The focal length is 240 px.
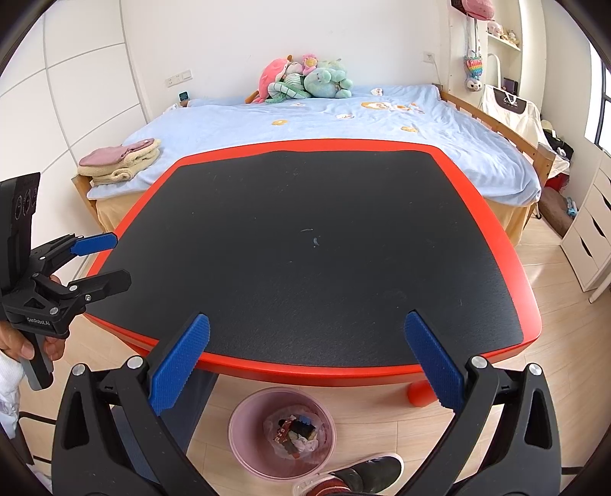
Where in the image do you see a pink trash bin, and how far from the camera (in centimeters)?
(281, 435), 45.7 centimeters

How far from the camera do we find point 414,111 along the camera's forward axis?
95.3 cm

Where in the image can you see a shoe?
(366,476)

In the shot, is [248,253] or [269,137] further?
[269,137]

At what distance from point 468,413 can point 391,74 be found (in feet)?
5.704

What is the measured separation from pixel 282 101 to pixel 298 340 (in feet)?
4.483

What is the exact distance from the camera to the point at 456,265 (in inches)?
9.76

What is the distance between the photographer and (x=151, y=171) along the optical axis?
2.216ft

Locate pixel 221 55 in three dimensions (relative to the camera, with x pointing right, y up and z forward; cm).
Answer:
(-58.7, 135.3, 116.9)

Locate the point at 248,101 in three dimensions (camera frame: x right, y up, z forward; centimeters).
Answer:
(-37.8, 98.5, 133.1)

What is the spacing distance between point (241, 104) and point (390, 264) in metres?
1.496

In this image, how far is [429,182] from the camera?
14.83 inches

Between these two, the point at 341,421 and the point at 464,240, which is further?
the point at 341,421

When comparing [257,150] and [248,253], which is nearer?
[248,253]

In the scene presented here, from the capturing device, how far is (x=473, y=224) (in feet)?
0.966

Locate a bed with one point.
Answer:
(343, 114)

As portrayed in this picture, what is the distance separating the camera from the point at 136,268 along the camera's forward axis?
30.3 centimetres

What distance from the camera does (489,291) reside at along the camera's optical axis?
0.704ft

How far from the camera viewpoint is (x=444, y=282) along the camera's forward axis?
9.29 inches

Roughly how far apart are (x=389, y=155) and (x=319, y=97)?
3.297 feet
